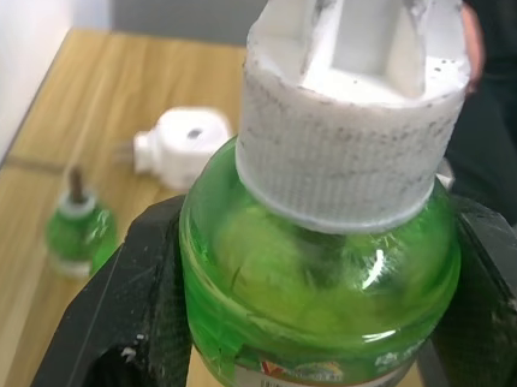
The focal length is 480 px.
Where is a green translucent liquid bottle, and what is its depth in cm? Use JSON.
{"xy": [309, 322], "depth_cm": 6.1}
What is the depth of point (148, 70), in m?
0.486
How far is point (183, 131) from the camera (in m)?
0.352
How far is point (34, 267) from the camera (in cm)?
30.3
